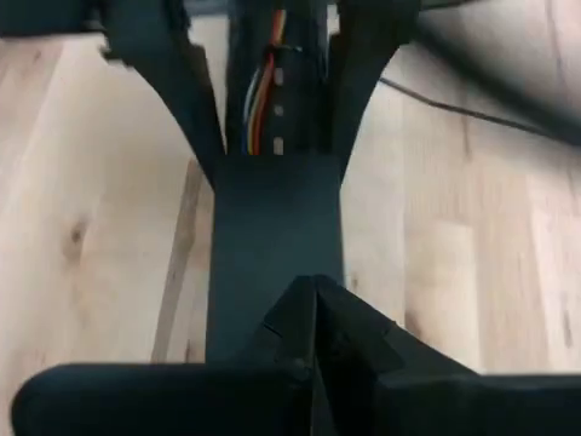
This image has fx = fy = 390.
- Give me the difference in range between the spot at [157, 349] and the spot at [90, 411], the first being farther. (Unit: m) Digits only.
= 0.16
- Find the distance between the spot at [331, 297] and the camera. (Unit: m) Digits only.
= 0.09
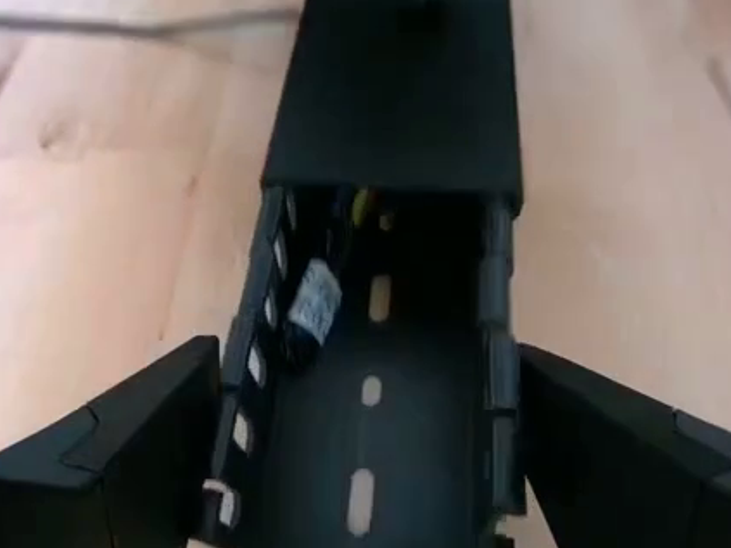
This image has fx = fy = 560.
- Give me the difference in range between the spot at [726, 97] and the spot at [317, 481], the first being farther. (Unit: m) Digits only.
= 0.08
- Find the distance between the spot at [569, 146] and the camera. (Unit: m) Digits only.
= 0.18
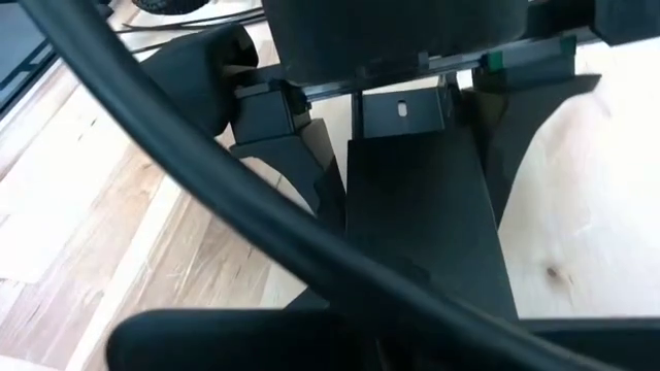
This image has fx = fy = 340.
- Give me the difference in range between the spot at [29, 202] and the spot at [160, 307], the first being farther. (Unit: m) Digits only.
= 0.06
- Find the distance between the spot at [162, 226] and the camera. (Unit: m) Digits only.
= 0.19
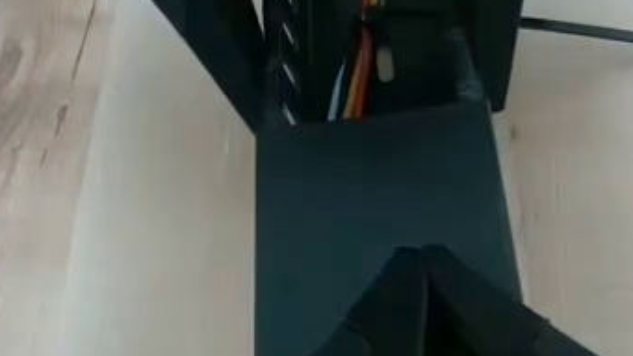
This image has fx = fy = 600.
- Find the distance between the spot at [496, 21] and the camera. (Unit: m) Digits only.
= 0.12
